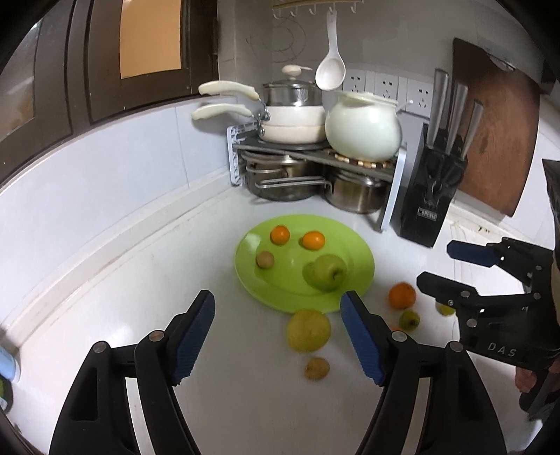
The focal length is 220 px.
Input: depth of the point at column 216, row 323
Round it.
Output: Approx. 26 cm
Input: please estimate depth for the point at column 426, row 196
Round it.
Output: Approx. 33 cm
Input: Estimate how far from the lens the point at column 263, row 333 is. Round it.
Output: Approx. 25 cm
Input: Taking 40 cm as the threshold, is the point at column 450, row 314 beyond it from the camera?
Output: No
